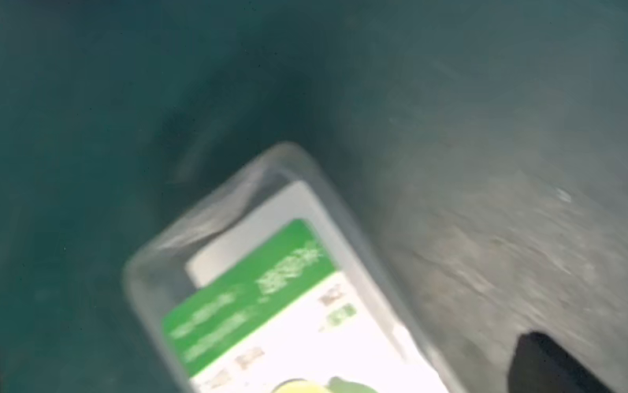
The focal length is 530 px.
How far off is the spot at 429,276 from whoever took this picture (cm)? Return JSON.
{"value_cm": 19.9}

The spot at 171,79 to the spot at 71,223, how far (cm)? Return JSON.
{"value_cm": 6.4}

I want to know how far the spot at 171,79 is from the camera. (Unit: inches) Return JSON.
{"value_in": 7.4}

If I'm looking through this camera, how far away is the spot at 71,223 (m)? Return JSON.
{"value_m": 0.199}

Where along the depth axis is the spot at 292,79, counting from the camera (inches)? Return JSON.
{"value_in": 7.4}

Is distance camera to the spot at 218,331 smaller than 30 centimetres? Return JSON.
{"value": true}

